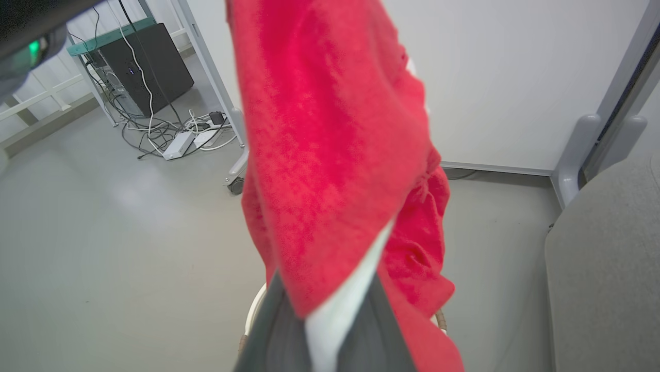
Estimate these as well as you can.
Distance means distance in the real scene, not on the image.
- point-to-point distance the spot at (80, 116)–the spot at (607, 222): 312.9 cm.
- the spot at (550, 223) depth: 60.1 cm.
- depth at the spot at (80, 116): 207.8 cm.
- the spot at (77, 352) distance to camera: 59.8 cm.
- depth reading for the spot at (551, 54): 45.7 cm.
- the spot at (607, 222) camera range: 29.1 cm.
- the spot at (584, 296) camera depth: 29.5 cm.
- distance the spot at (77, 352) to the spot at (550, 223): 124.0 cm.
